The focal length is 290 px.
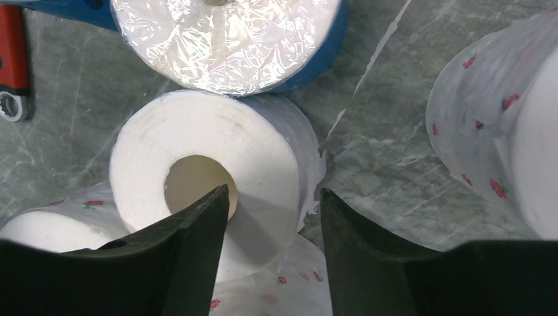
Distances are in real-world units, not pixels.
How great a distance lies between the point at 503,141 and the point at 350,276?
7.9 centimetres

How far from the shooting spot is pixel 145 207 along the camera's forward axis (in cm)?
15.1

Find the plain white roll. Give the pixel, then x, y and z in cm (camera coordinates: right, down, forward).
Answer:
(217,151), at (-3.2, -0.2, 13.7)

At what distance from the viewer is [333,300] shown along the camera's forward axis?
0.345 ft

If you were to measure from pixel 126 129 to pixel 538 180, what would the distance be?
178 millimetres

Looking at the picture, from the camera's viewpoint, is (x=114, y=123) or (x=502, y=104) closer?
(x=502, y=104)

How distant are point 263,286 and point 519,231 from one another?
7.75 inches

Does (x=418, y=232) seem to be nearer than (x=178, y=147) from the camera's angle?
No

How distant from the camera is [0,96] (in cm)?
26.7

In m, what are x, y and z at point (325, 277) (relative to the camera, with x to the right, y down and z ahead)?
(0.032, 0.093, 0.219)

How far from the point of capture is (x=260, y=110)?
0.445 ft

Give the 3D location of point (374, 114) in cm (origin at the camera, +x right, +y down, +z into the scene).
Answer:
(6.8, -3.2, 21.6)

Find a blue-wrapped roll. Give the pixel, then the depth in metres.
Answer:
(230, 39), 0.122 metres

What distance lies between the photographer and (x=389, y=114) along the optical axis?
0.214 meters

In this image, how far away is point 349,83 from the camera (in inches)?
8.44

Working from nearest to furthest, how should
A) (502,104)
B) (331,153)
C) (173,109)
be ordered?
(502,104), (173,109), (331,153)

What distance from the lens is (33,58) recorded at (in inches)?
10.31

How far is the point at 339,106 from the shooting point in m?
0.219

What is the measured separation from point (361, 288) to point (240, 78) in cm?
9.5
